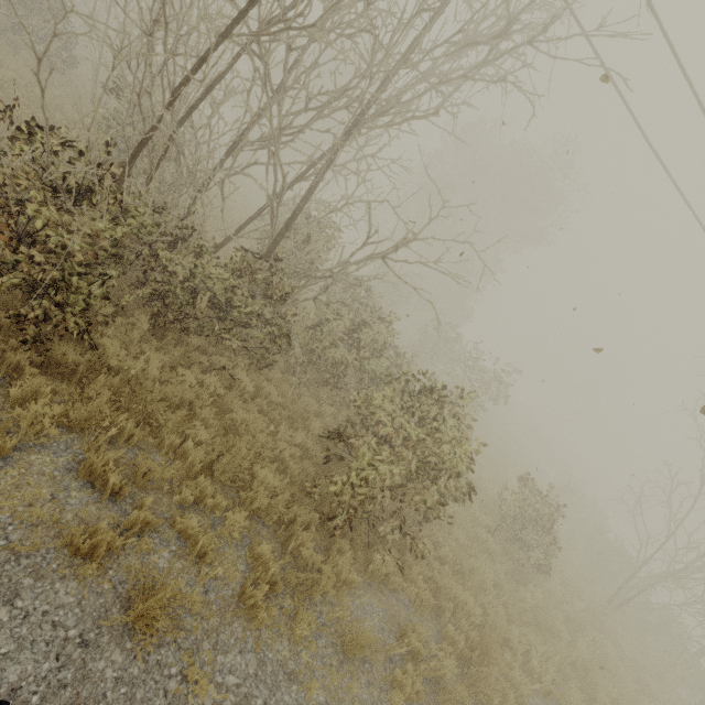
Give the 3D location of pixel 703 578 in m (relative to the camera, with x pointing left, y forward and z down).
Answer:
(-12.77, 12.83, 8.24)

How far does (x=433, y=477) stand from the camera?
7.00m

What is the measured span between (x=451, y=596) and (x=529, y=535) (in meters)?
5.04

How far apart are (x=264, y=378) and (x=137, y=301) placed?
124 inches

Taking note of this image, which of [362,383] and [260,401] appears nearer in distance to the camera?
[260,401]

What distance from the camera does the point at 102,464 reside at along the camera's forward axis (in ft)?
13.6

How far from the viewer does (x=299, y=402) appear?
27.2 ft

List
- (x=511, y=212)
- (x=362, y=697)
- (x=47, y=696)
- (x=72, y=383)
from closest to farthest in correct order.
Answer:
(x=47, y=696) < (x=362, y=697) < (x=72, y=383) < (x=511, y=212)

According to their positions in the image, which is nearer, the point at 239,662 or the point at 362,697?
the point at 239,662

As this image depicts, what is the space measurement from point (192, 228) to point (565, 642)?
529 inches

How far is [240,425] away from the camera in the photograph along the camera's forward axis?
6285mm

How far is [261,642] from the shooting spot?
414 centimetres

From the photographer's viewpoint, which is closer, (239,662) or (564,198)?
(239,662)

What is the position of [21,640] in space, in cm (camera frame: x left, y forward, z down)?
(270, 287, 235)

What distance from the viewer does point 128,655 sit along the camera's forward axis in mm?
3252

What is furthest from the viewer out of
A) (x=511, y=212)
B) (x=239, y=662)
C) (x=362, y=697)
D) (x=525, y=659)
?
(x=511, y=212)

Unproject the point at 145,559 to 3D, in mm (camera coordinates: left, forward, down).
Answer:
(2303, 3930, 2303)

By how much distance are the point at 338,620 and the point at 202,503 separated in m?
2.60

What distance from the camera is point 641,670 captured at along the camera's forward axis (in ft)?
38.7

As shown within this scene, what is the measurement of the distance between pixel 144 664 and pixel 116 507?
1.60 m

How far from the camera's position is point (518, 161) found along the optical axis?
993 inches

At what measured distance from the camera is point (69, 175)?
4.85m
